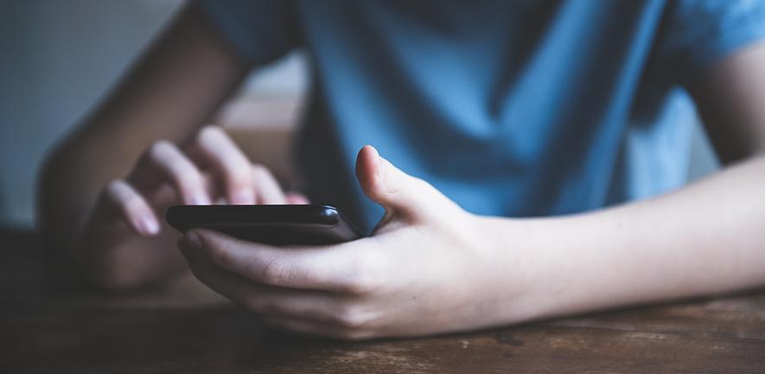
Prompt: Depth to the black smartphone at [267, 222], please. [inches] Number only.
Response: 17.9

